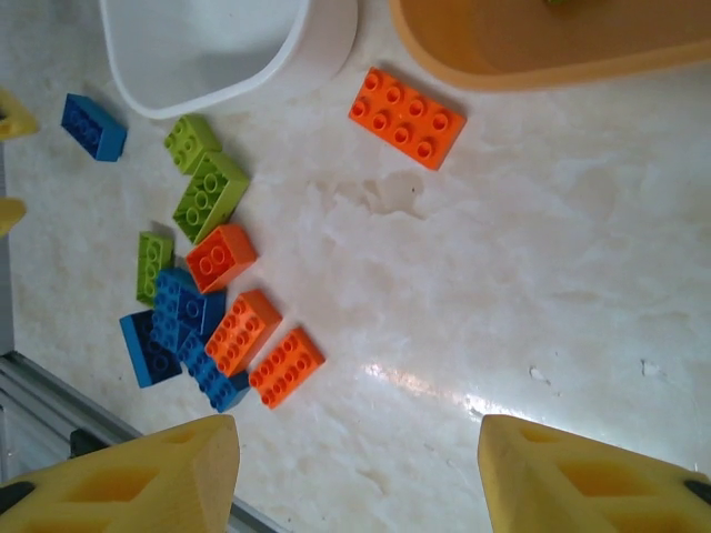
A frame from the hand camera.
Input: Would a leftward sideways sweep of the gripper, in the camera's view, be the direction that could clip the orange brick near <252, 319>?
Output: yes
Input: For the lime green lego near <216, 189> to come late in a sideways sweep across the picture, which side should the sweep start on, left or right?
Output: right
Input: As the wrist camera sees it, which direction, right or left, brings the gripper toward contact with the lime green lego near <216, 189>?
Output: left
